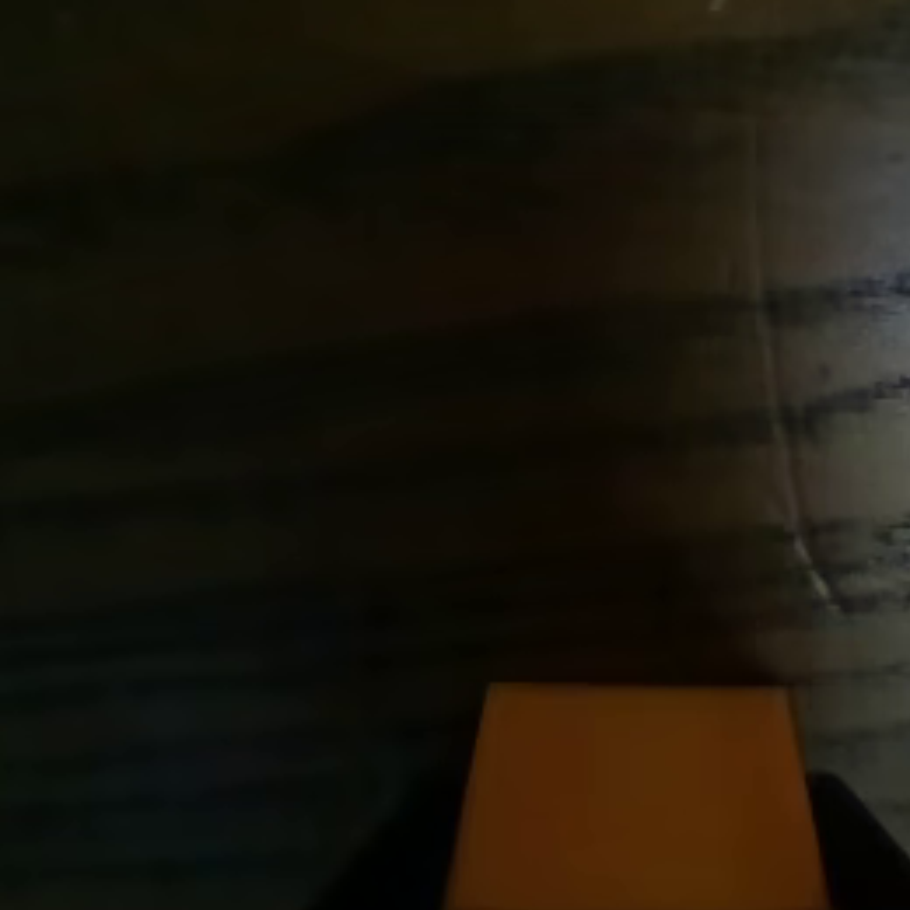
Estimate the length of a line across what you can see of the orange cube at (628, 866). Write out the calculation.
Real span ≈ 2.5 cm
Opposite edges: (453, 866), (820, 866)
Apparent span = 820 - 453 = 367 px
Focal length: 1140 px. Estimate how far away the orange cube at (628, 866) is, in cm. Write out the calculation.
Distance from the camera = focal length * real span / apparent span = 1140 * 2.5 / 367 = 7.8 cm
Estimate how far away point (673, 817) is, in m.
0.080
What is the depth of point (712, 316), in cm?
8.6
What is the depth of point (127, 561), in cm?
9.0
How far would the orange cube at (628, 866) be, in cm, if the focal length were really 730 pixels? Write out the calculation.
Distance from the camera = focal length * real span / apparent span = 730 * 2.5 / 367 = 5.0 cm
